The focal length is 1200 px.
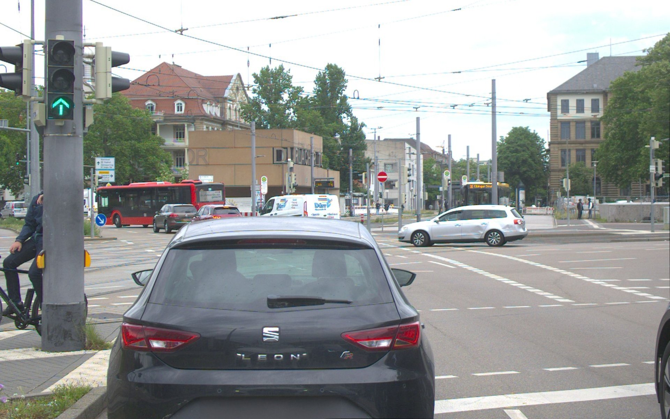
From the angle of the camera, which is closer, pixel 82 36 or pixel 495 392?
pixel 495 392

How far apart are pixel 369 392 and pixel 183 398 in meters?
0.88

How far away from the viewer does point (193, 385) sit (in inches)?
221

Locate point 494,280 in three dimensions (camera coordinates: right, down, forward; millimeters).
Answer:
(3340, 1533, 24608)

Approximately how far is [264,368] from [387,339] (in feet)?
1.98

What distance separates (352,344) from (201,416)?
79cm

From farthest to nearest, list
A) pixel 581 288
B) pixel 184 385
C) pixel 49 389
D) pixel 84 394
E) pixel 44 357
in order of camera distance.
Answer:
pixel 581 288, pixel 44 357, pixel 49 389, pixel 84 394, pixel 184 385

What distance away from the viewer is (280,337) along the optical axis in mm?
5694

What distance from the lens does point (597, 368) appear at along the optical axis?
11.5 metres

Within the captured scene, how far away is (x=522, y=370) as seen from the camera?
449 inches

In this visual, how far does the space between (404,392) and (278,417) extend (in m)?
0.62

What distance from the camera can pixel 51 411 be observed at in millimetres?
8075

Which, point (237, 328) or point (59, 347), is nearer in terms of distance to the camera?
point (237, 328)

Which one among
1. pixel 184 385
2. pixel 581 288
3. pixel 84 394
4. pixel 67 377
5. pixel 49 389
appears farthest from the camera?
pixel 581 288

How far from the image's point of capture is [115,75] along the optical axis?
12.4 metres

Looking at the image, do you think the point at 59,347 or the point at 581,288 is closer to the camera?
the point at 59,347

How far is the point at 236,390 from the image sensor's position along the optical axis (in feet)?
18.6

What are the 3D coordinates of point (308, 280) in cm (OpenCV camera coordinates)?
(-12, 36, 566)

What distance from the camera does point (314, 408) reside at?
563cm

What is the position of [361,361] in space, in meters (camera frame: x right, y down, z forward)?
(0.14, 0.74, 5.67)

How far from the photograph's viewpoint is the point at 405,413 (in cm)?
574

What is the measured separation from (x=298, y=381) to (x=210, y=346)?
0.45 meters

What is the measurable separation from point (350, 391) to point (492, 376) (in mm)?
5473
